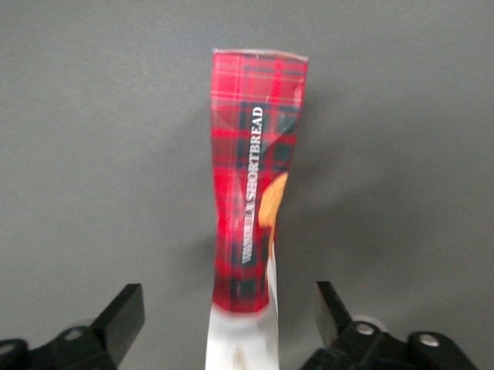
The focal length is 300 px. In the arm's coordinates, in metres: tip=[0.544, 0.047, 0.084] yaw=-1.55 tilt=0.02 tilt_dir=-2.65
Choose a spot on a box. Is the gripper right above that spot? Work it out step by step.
Box: at (255, 169)
Going straight down, the gripper lands at: (226, 284)
Gap right in the picture ≈ 0.015 m
Gap up in the picture ≈ 0.065 m
Picture right, in the arm's axes = (cos(yaw), sin(yaw)) = (cos(-1.55), sin(-1.55)) = (0.021, -1.000)
Picture up, in the arm's axes = (-sin(yaw), cos(yaw)) = (1.000, 0.021)
Move = gap right × picture right + gap up × picture up = 0.015 × (0.021, -1.000) + 0.065 × (1.000, 0.021) = (0.065, -0.014) m
Target = tip + move = (0.544, 0.047) + (0.065, -0.014) = (0.609, 0.033) m
Length of the move = √(0.065² + (-0.014)²) = 0.066 m
Lined up (within 0.02 m)? 0.066 ≥ 0.02, so no
